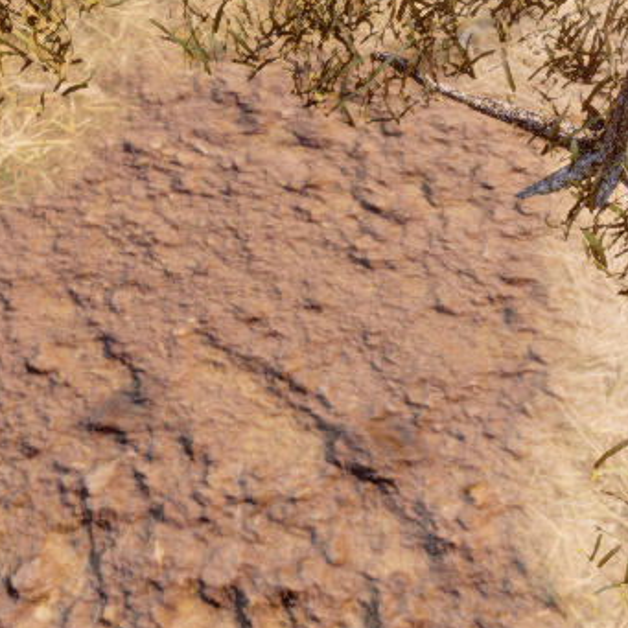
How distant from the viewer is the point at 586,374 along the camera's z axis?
128 inches

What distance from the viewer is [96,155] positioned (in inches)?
159

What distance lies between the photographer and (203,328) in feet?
10.6

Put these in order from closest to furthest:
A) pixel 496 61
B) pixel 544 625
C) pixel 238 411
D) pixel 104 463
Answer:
pixel 544 625 < pixel 104 463 < pixel 238 411 < pixel 496 61

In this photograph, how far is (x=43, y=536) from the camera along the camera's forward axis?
2.44 meters

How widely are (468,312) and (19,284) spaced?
2.58m

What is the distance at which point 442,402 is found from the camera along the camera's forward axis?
307cm

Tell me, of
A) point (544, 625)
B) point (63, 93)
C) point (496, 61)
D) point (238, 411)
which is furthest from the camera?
point (496, 61)

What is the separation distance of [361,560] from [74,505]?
1347 millimetres

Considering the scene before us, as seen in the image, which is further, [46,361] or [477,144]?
[477,144]

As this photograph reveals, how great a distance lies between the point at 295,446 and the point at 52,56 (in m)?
3.59

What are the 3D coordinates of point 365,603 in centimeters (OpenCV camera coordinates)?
(22, 125, 241)

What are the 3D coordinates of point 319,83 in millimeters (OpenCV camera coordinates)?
(6, -1529, 4341)

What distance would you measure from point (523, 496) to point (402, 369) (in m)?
0.86

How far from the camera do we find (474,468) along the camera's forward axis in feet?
9.35

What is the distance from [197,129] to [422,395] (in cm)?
246

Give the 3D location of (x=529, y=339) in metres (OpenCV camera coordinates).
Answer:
(1.15, 0.17, 3.37)

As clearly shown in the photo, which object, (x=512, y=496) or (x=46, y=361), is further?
(x=46, y=361)

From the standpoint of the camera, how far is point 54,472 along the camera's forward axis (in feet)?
8.66

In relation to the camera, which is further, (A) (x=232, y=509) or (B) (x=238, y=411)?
(B) (x=238, y=411)

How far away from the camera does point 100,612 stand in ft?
7.46

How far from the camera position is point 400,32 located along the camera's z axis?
15.6 ft

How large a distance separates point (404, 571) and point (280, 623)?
0.59 meters
